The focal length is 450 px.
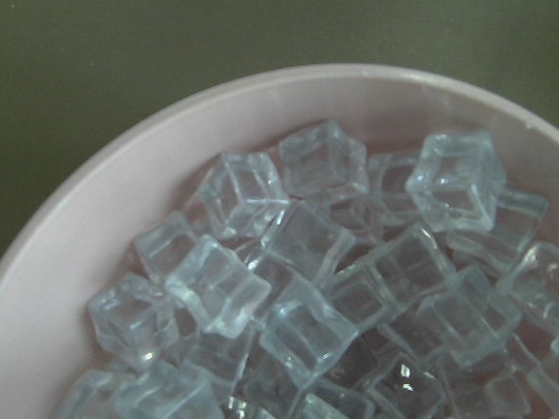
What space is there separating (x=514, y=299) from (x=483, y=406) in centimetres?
3.9

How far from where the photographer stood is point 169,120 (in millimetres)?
115

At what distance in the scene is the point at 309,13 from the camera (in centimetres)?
22.4

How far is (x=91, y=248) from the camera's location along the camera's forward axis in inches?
5.45

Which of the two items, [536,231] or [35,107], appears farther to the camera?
[35,107]

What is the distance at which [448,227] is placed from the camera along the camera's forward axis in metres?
0.144

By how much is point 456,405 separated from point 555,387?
0.032 metres

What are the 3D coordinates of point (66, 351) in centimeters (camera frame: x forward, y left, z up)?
(14.9, 7.1, -4.7)

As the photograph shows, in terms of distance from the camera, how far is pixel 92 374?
154mm

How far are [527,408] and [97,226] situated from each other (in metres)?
0.148

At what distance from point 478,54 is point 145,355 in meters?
0.214

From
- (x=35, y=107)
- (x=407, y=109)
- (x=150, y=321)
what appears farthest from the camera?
(x=35, y=107)

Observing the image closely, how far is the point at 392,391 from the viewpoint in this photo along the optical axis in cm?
16.0

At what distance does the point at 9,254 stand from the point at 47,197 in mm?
102

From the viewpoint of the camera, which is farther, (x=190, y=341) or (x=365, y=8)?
(x=365, y=8)

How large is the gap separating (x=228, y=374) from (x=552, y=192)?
120 millimetres

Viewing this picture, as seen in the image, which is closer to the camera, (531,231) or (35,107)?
(531,231)

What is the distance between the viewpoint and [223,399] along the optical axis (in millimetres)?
154

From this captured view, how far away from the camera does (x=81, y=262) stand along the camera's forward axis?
5.40 inches

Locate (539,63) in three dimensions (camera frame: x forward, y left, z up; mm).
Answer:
(238, -137, 77)

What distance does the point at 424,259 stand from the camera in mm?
152

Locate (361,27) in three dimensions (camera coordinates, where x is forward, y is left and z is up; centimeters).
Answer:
(22.7, -4.1, 9.2)

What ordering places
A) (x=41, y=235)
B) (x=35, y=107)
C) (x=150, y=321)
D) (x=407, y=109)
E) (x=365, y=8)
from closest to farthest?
(x=41, y=235), (x=407, y=109), (x=150, y=321), (x=35, y=107), (x=365, y=8)
